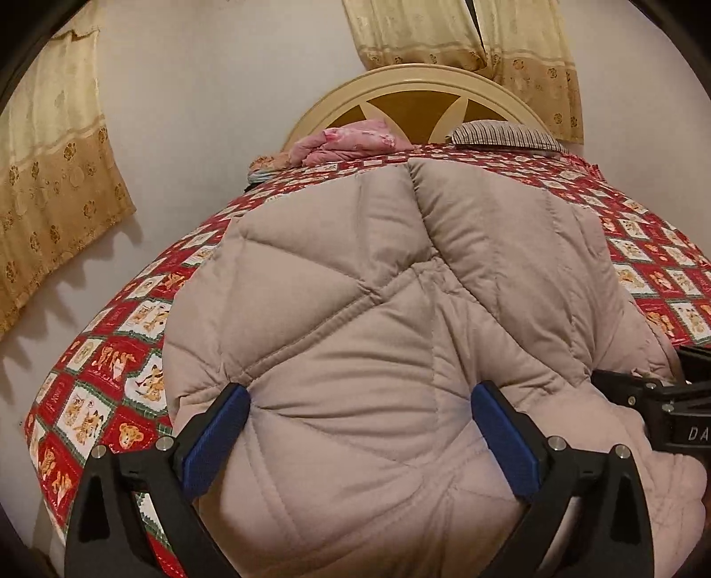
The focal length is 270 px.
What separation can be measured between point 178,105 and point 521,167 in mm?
2033

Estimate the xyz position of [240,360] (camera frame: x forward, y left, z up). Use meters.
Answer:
(0.109, 0.050, -0.024)

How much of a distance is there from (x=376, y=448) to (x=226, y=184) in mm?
2183

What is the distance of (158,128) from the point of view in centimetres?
108.4

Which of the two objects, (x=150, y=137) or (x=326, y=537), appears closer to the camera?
(x=326, y=537)

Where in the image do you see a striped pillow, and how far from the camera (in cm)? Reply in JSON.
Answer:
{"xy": [502, 134], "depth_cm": 97.9}

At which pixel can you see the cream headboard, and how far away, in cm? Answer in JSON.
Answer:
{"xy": [413, 85], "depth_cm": 116.0}

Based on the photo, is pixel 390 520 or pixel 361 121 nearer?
pixel 390 520

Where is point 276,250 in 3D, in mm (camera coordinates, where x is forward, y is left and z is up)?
(125, 39, 26)

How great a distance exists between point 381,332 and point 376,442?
42mm

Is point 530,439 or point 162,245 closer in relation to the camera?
point 530,439

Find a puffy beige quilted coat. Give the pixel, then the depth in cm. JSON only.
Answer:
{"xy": [378, 285], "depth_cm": 11.3}

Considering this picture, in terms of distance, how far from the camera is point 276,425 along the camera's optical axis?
0.095m

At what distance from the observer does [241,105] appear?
1.394 m

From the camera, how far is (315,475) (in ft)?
0.258

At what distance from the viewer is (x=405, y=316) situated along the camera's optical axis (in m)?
0.110

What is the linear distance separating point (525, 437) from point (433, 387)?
0.042 m

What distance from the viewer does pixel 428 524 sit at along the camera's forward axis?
0.215 feet

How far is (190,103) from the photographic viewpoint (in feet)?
4.159

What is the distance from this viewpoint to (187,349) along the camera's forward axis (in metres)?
0.117
